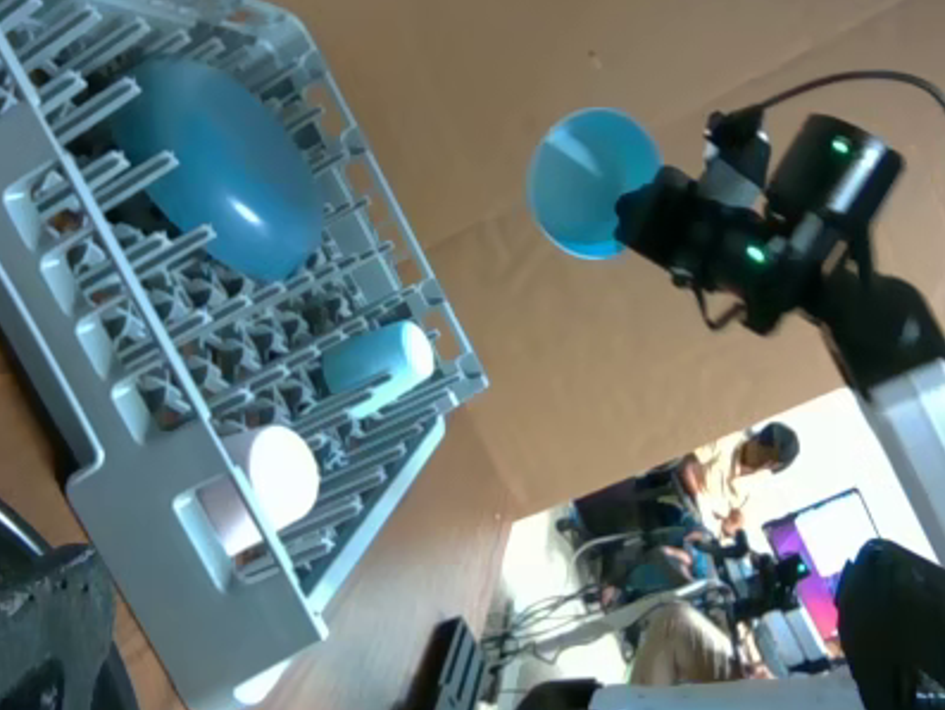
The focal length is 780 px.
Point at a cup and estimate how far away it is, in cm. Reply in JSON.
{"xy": [391, 353], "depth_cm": 68.2}
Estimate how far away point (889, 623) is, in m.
0.085
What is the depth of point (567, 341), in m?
1.049
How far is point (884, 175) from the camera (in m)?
0.480
